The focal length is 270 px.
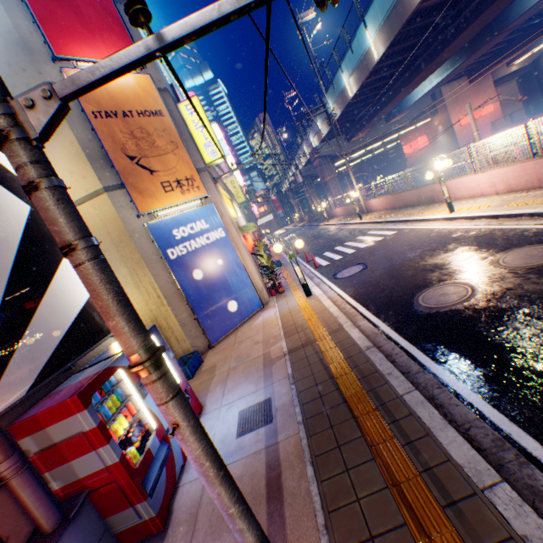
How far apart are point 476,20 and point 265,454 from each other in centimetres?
2202

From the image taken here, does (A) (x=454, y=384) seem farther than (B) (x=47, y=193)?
Yes

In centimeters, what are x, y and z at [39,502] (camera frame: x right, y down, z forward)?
(-237, 236, 277)

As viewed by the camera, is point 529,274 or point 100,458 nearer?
point 100,458

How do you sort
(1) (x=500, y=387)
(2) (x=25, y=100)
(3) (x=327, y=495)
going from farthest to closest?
(1) (x=500, y=387) → (3) (x=327, y=495) → (2) (x=25, y=100)

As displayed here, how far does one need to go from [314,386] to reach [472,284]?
13.9ft

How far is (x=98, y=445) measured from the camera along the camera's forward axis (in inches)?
125

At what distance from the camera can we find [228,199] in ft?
55.4

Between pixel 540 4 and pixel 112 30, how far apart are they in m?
24.6

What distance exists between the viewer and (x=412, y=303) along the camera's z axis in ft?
20.9

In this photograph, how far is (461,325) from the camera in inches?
192

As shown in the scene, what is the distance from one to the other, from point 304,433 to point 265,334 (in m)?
4.22

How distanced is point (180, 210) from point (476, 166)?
11931 millimetres

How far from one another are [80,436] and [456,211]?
44.9ft

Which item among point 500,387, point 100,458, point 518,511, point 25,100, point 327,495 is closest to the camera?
point 25,100

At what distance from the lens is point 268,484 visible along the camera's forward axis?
11.1 feet

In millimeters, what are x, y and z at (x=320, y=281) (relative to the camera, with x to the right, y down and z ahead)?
(2062, 412, 11477)

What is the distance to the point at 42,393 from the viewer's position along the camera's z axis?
3633mm

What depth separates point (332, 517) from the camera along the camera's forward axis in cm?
271

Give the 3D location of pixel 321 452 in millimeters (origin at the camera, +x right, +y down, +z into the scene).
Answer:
(643, 2308, 3459)

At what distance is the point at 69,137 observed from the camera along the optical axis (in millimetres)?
7516

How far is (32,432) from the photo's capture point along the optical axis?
312cm
